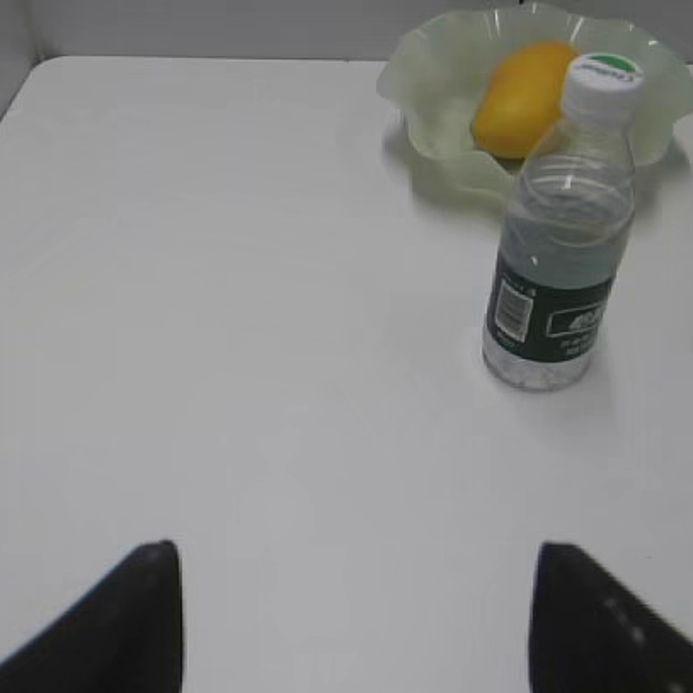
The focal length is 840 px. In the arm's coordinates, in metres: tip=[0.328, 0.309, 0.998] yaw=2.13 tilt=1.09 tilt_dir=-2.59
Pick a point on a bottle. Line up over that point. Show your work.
Bottle: pixel (561, 256)
Spot straight below the gripper: below the image
Error right in the image ≈ 0.100 m
Error up in the image ≈ 0.243 m
Image right, in the arm's axes = (cos(yaw), sin(yaw)) = (cos(2.13), sin(2.13)) = (-0.531, 0.848)
Image up, in the arm's axes = (-sin(yaw), cos(yaw)) = (-0.848, -0.531)
Move = error right × image right + error up × image up = 0.100 × (-0.531, 0.848) + 0.243 × (-0.848, -0.531) = (-0.259, -0.044) m
Target = tip + move = (0.328, 0.309) + (-0.259, -0.044) = (0.069, 0.265) m
Distance to move = √((-0.259)² + (-0.044)²) = 0.263 m
Lined up already (within 0.02 m)? 0.263 ≥ 0.02, so no
